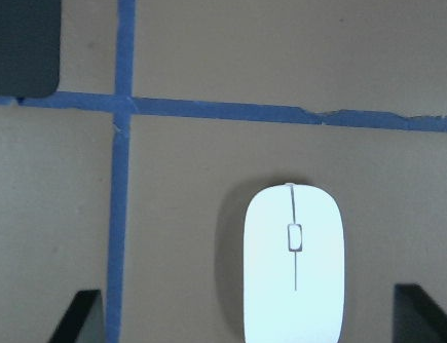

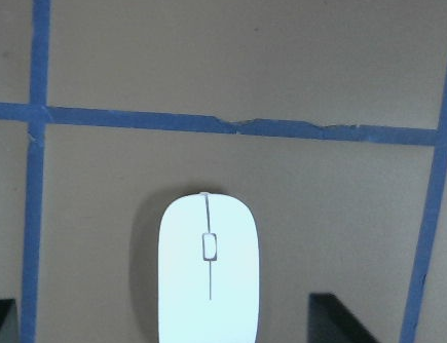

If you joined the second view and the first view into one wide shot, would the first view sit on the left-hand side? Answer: yes
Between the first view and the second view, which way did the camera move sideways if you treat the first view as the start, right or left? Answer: right
